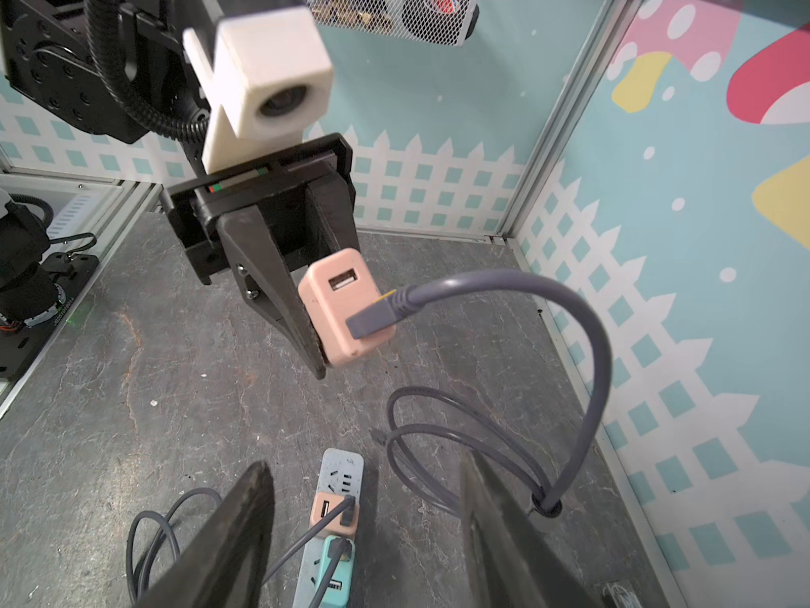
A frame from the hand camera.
Q1. fingers to the pink adapter near (334, 527) how far
Measure in mm.
A1. From the end effector fingertips to the pink adapter near (334, 527) it is 252 mm.

Q2. Need the left-right offset of the teal adapter near (340, 574) wrt the fingertips. Measure in mm.
A2. Centering the tool tip on the teal adapter near (340, 574) calls for a sideways translation of 15 mm to the left.

Q3. vertical gripper-frame offset to the teal adapter near (340, 574) (mm)?
A3. In the wrist camera image, the vertical offset of the teal adapter near (340, 574) from the gripper's pointing line is 214 mm down.

Q4. Report the depth value at the teal adapter near (340, 574). Measure in mm.
A4. By my estimate, the teal adapter near (340, 574) is 266 mm from the camera.

